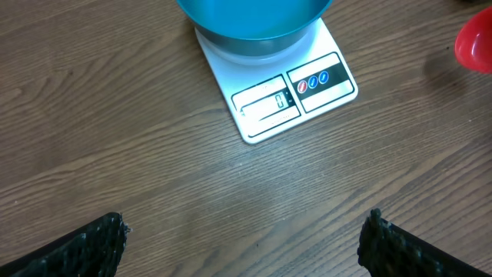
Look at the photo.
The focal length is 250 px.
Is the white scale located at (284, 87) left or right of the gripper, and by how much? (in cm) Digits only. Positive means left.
-4.5
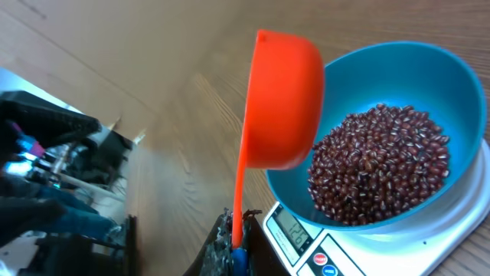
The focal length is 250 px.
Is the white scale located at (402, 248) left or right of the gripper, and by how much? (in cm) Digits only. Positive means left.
-12.8
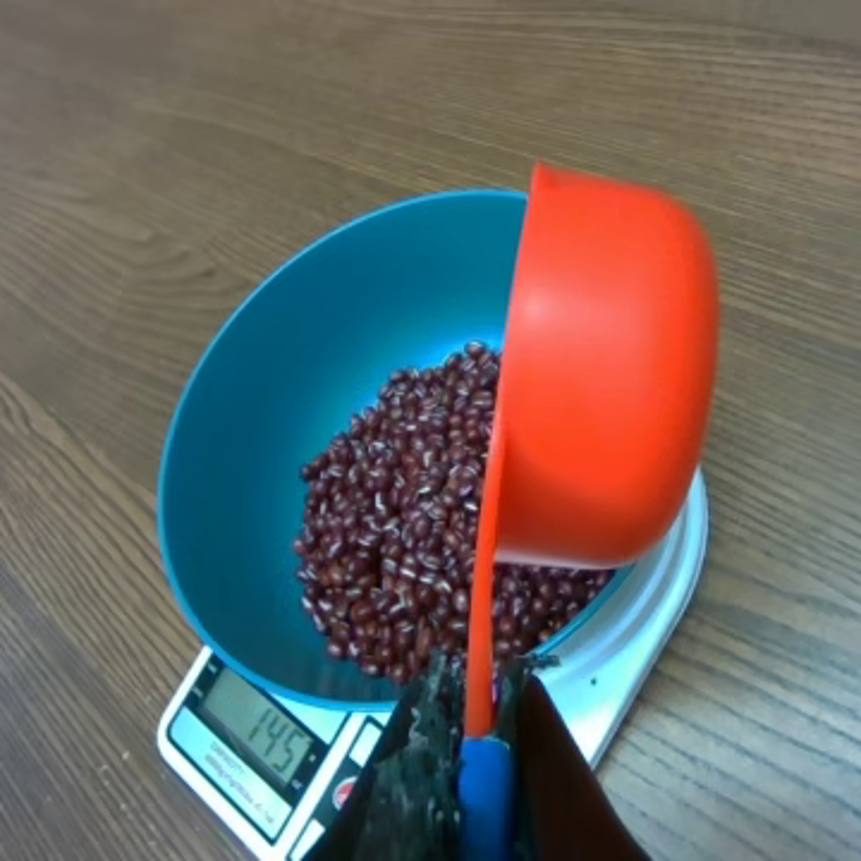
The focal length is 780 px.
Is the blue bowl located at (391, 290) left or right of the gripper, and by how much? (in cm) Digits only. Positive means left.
+4.1
